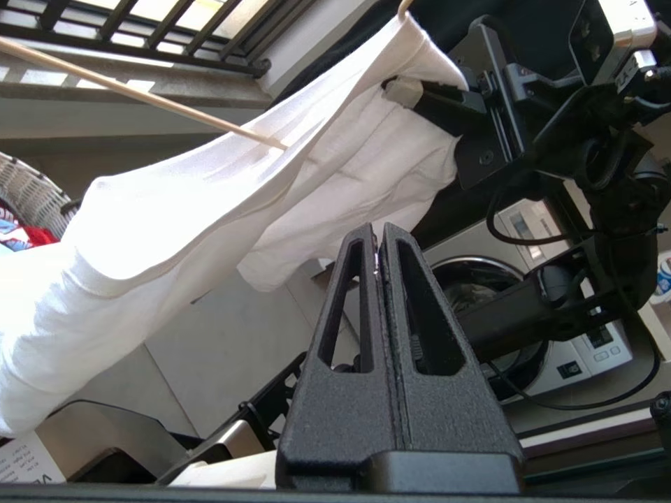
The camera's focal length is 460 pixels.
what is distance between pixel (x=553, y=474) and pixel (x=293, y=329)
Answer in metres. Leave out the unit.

0.94

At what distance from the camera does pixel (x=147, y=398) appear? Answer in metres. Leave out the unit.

1.07

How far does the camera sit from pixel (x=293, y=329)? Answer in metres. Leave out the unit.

1.58

